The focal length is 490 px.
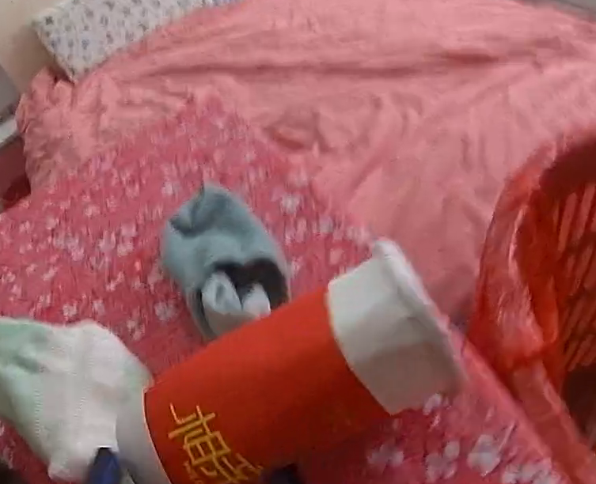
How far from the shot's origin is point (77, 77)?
1.64 m

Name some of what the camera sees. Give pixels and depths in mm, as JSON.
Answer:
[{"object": "red paper cup", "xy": [275, 394], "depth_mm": 105}]

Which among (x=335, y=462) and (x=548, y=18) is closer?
(x=335, y=462)

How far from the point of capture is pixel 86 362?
15.7 cm

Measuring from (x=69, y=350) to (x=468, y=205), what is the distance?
509mm

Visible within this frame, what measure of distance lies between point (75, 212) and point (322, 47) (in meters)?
0.97

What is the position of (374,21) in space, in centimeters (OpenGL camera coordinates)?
(22.5, 58.7, -119.9)

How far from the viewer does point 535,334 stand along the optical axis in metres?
0.16

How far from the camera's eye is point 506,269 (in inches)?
7.45

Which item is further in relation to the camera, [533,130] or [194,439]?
[533,130]

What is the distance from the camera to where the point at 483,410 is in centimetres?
14.0

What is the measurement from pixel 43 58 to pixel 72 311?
1.93 m

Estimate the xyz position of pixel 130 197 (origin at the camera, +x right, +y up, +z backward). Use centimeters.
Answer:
(-10.4, 3.1, -29.8)

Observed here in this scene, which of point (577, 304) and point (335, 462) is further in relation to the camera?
point (577, 304)

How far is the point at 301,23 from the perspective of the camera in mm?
1355

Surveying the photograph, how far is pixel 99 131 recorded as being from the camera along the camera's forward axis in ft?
3.83

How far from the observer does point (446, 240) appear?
54.0 centimetres

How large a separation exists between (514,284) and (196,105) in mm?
288
